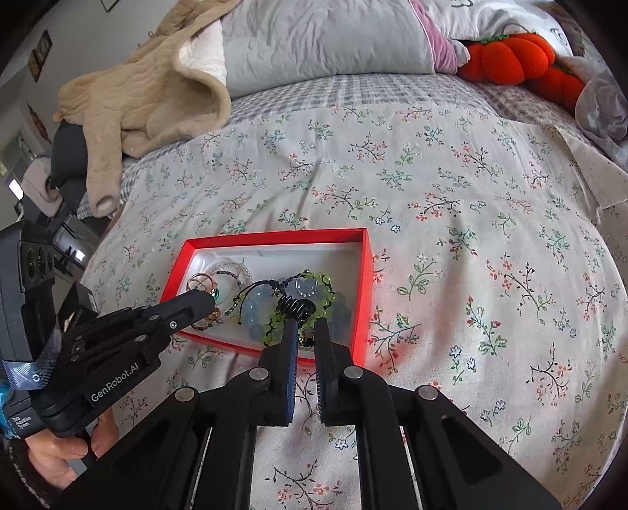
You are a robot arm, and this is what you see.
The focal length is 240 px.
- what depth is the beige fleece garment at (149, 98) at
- 0.619 m
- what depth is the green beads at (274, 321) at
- 0.162 m
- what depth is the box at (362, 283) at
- 0.143 m
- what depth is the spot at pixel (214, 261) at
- 0.227 m
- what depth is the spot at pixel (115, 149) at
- 0.633 m
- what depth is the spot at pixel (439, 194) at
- 0.233 m
